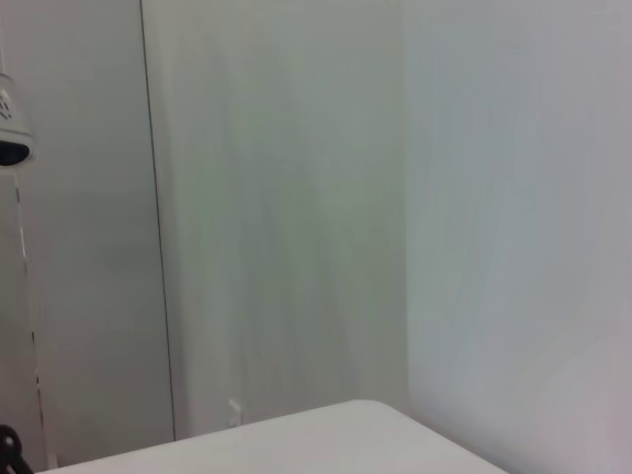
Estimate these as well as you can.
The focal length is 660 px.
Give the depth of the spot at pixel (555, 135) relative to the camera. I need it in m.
0.53 metres.
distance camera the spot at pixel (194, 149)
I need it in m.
1.37 metres.
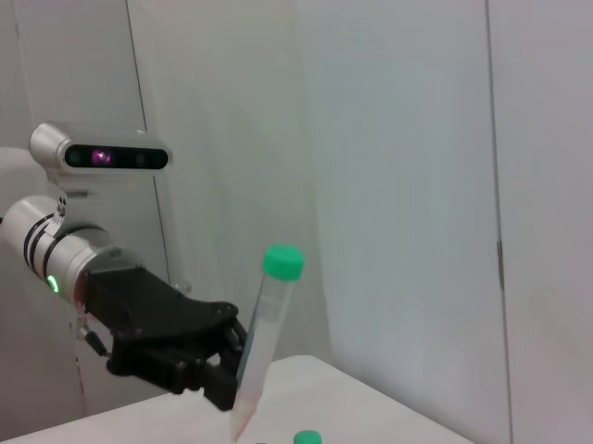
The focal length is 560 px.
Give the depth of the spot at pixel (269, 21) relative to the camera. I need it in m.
1.07 metres.
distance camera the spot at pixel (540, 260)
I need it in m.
0.53 metres.
